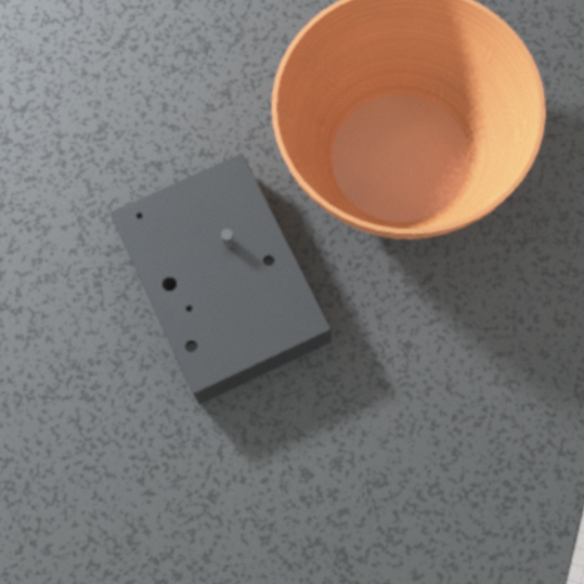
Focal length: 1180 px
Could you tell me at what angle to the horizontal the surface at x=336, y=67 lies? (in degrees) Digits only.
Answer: 64
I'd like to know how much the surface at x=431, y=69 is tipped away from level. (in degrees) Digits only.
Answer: 61
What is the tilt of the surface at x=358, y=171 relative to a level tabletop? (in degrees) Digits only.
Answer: 0
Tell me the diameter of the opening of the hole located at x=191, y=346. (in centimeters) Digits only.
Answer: 0.8
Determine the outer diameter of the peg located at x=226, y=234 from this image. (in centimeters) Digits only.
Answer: 0.7
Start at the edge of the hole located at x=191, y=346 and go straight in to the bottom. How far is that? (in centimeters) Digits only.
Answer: 0.8
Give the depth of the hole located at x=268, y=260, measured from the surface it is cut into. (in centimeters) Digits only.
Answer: 0.8
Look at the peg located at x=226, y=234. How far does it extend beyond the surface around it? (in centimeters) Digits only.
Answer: 1.6
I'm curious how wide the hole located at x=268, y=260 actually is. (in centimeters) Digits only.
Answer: 0.7
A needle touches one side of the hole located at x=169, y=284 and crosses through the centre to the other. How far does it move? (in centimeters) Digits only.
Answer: 1.0
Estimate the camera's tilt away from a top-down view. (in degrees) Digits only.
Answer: 17
